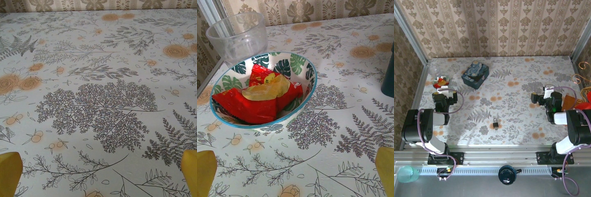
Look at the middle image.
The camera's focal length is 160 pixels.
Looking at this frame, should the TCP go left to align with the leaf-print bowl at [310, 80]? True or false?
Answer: false
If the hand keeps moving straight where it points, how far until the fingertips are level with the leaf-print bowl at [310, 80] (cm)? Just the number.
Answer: 10.1
